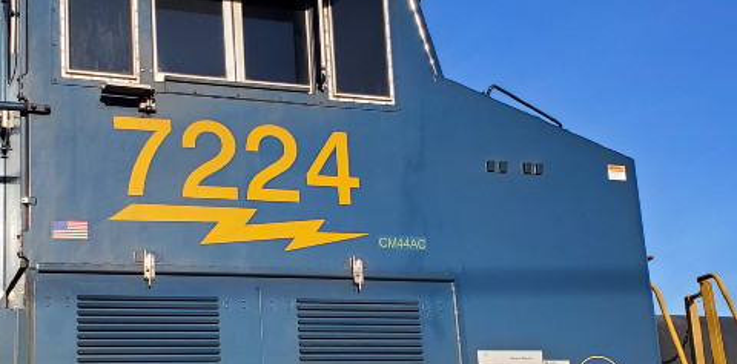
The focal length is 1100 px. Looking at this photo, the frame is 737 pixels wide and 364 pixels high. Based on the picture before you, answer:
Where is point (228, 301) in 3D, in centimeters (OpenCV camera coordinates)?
(-84, 72, 654)

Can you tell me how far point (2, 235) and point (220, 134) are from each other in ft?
4.78

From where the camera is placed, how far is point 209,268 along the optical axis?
657 cm

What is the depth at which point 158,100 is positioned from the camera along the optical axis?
6774 mm

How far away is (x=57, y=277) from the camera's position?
6234 millimetres

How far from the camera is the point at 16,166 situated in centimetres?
665

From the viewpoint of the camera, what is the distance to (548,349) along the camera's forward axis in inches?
284

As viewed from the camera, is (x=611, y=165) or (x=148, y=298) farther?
(x=611, y=165)

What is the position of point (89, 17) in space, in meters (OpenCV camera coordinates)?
(-1.72, -1.01, 6.76)

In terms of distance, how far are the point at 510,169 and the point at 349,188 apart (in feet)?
3.98

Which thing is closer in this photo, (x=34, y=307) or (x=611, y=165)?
(x=34, y=307)

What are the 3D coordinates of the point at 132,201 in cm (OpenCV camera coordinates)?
(-141, 12, 654)

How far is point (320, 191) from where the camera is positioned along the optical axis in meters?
6.97

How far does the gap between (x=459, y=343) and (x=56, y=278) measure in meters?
2.55

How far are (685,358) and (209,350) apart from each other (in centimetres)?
390

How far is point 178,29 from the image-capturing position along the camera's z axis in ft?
22.9

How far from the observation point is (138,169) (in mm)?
6618

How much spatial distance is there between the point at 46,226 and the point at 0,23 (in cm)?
149

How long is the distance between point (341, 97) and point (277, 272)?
127cm

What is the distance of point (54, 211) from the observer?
639cm
